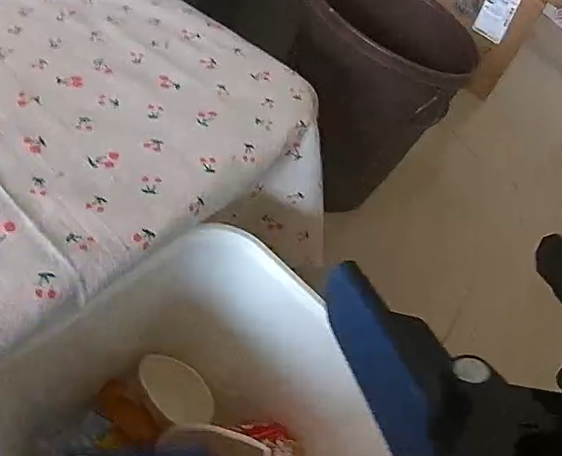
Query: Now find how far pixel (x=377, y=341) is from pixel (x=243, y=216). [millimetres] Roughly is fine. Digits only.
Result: 322
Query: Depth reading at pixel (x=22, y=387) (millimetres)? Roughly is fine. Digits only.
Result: 270
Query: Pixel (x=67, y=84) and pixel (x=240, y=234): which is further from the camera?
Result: pixel (x=240, y=234)
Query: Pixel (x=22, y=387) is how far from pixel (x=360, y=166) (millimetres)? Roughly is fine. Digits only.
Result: 520
